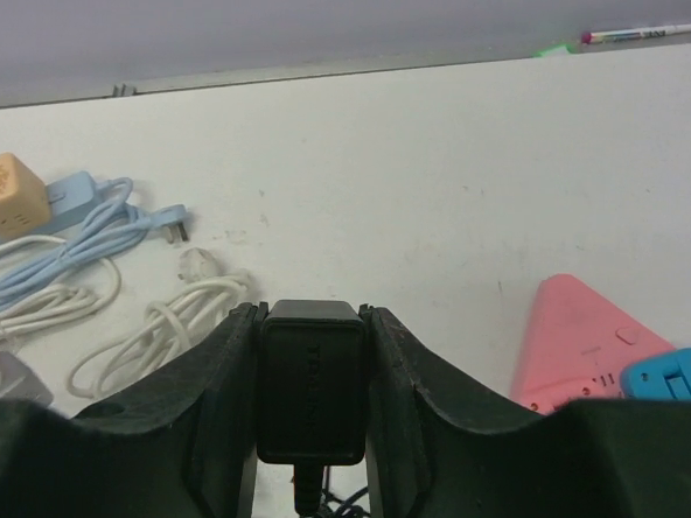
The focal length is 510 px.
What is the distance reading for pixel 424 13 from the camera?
572mm

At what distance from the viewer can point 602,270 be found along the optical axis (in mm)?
468

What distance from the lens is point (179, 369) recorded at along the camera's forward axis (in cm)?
9.2

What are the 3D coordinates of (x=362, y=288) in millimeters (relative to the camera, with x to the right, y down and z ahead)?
(15, 28, 478)

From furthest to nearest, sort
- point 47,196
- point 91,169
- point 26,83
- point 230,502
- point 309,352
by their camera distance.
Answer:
point 26,83, point 91,169, point 47,196, point 309,352, point 230,502

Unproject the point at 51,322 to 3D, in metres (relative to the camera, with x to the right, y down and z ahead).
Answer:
(-0.279, 0.061, 0.466)

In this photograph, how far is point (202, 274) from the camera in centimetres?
46.0

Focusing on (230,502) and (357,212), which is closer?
(230,502)

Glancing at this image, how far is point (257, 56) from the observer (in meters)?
0.62

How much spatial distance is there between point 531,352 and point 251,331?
331mm

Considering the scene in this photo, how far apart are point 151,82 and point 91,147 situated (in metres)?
0.12

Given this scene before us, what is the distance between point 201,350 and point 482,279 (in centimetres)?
40.2

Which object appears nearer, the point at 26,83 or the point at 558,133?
the point at 558,133

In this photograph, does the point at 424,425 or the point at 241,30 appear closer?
the point at 424,425

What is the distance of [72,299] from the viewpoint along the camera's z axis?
473mm

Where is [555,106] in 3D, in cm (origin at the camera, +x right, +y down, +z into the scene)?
(22.4, -16.3, 54.9)

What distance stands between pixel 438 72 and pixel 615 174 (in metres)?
0.22

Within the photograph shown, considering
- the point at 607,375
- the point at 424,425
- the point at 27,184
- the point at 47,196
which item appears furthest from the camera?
the point at 47,196

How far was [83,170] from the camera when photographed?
529mm

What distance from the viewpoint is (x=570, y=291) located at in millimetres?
410

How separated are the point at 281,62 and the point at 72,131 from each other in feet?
0.88

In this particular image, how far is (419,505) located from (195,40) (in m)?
0.63

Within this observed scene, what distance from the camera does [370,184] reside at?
1.723 ft
